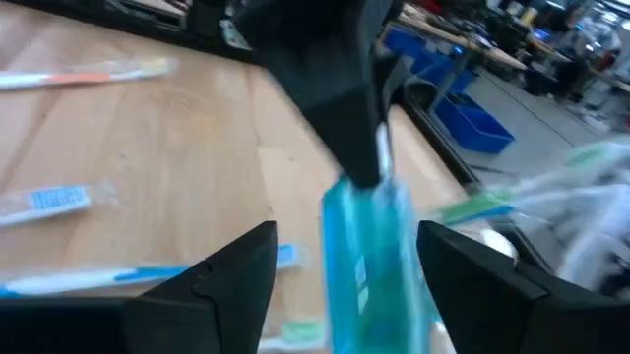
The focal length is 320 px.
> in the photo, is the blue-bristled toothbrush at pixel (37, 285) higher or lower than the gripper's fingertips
lower
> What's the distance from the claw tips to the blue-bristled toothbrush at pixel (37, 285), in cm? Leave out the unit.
18.3
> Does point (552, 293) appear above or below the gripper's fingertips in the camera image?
below
